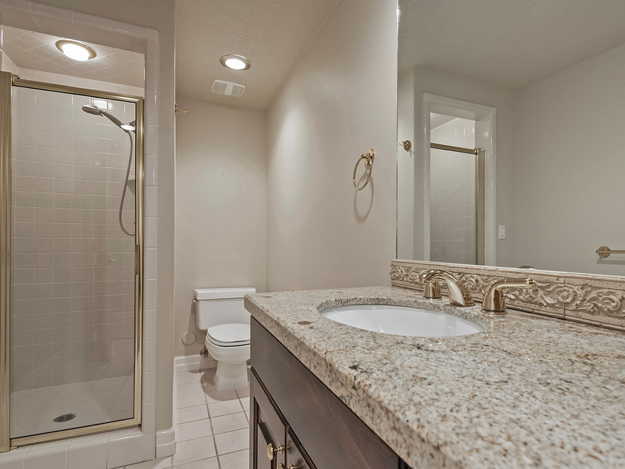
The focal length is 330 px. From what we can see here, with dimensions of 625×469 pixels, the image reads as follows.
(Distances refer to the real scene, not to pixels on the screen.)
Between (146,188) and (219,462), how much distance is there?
55.7 inches

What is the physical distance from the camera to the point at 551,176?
79 centimetres

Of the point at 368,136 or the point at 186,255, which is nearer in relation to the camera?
the point at 368,136

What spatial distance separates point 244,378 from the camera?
7.97ft

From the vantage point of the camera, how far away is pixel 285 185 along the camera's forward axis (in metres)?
2.61

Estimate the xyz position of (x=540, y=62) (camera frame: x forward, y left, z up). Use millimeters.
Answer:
(819, -567, 428)

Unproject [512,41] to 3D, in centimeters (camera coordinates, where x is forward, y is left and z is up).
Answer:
(89, -54, 52)

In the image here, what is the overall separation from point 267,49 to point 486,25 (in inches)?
62.5

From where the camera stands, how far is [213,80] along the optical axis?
2.59 metres

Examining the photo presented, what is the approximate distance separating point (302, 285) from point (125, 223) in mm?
1139

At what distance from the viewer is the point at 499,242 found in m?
0.91

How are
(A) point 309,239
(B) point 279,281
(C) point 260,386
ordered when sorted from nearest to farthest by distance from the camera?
(C) point 260,386
(A) point 309,239
(B) point 279,281

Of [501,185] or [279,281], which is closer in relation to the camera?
[501,185]

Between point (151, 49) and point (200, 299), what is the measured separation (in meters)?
1.81

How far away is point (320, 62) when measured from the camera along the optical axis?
1967 mm

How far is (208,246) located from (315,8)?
6.59ft

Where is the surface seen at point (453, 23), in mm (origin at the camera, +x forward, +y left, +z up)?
(1082, -465, 694)

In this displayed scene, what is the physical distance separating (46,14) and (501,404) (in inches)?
84.3

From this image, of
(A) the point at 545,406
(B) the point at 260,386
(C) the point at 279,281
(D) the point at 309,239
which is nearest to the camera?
(A) the point at 545,406

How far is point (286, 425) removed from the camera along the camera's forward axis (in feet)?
2.23

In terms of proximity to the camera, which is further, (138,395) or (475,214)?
(138,395)

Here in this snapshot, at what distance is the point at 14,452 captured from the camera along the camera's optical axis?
146 centimetres

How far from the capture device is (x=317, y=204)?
6.62ft
